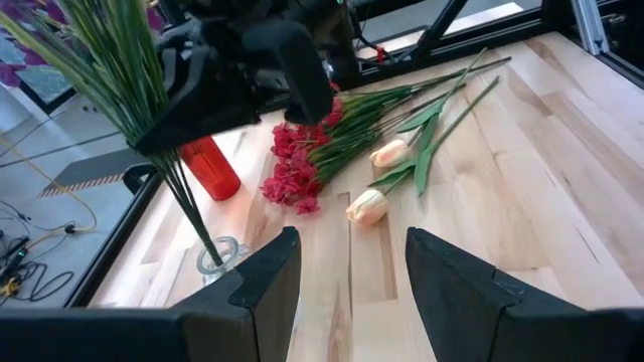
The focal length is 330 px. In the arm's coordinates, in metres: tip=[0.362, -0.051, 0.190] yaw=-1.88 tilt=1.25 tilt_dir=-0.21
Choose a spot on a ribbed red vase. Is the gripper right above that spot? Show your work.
Ribbed red vase: at (202, 156)
Going straight down, the gripper lands: below the image
Gap right in the image ≈ -0.225 m
Gap up in the image ≈ 0.309 m
Image right, in the arm's axes = (cos(yaw), sin(yaw)) = (cos(-1.88), sin(-1.88)) = (-0.304, -0.953)
Image up, in the arm's axes = (-sin(yaw), cos(yaw)) = (0.953, -0.304)
Move = gap right × image right + gap up × image up = -0.225 × (-0.304, -0.953) + 0.309 × (0.953, -0.304) = (0.363, 0.120) m
Goal = tip + move = (0.362, -0.051) + (0.363, 0.120) = (0.725, 0.069) m
Distance to move = √(0.363² + 0.120²) = 0.382 m
Lined up (within 0.02 m)? 0.382 ≥ 0.02, so no
